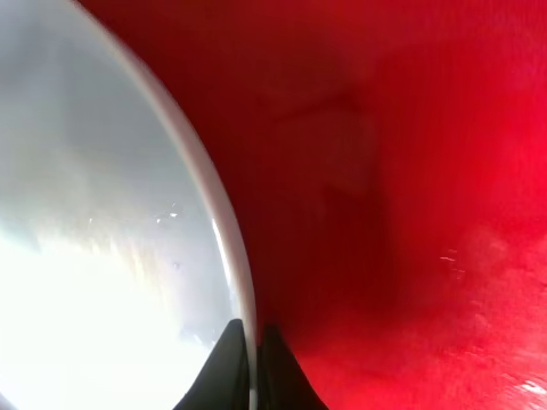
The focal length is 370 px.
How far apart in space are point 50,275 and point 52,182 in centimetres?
3.3

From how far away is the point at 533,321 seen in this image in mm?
81

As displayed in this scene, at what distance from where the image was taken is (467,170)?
77 mm

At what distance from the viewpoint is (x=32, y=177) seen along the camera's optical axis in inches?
4.47

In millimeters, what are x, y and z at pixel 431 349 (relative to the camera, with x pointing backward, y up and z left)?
(-90, -34, -37)

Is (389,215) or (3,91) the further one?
(3,91)

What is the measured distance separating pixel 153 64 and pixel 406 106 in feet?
0.206

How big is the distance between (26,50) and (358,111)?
0.094 metres

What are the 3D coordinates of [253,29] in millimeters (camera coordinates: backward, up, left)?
(-84, 40, 5)

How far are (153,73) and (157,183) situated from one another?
2.9 cm

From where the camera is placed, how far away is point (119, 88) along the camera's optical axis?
0.313ft

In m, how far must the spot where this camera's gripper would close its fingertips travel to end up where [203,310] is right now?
0.019

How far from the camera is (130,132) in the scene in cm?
9.9

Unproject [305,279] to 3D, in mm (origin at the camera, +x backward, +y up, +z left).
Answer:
(-96, -19, -8)

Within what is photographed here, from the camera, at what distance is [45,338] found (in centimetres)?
13.0

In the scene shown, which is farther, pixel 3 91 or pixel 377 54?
pixel 3 91

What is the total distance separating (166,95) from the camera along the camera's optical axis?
9.4 cm

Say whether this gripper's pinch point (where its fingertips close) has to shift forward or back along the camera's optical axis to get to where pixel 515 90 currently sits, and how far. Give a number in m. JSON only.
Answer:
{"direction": "back", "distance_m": 0.023}

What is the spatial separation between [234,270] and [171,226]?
0.022 metres

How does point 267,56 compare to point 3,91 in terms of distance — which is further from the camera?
point 3,91

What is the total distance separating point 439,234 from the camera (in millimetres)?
83

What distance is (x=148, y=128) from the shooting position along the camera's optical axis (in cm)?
9.6

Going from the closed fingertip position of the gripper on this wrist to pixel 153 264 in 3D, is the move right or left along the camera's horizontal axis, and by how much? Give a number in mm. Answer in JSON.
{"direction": "left", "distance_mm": 30}

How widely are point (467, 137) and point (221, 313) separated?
2.91 inches

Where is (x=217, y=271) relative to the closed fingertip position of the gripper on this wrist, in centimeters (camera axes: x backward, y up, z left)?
(-0.6, 1.6, 1.0)
